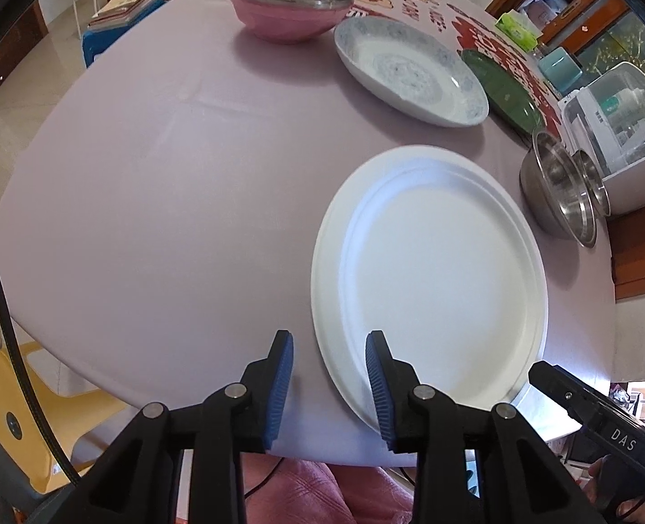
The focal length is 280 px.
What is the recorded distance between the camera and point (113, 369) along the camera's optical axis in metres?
0.13

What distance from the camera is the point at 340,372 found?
0.15 m

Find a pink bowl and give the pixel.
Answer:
[290,3]

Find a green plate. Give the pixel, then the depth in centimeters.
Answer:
(503,84), 30.9 centimeters

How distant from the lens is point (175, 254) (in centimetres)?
15.4

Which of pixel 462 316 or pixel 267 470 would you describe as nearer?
pixel 462 316

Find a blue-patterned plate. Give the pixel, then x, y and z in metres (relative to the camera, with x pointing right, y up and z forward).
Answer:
(409, 77), at (0.095, 0.206, 0.249)

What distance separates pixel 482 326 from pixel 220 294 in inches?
7.64

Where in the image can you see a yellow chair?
(58,407)

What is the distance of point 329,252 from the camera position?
0.17 metres

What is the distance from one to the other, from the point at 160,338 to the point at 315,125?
186 mm

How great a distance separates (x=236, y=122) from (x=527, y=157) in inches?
12.02

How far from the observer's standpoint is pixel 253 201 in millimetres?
173

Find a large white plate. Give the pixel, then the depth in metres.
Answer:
(431, 274), 0.191 metres

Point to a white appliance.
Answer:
(621, 129)

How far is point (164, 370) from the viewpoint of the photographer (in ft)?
0.45

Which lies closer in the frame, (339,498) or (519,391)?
(519,391)

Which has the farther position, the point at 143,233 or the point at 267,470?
the point at 267,470

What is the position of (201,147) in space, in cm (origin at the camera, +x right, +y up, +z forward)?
(-8.6, 8.2, 17.3)

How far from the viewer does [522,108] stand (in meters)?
0.30

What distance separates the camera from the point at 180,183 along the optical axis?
164 millimetres

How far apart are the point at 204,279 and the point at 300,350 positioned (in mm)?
71

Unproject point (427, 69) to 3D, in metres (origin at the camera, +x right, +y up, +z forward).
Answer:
(0.128, 0.238, 0.265)
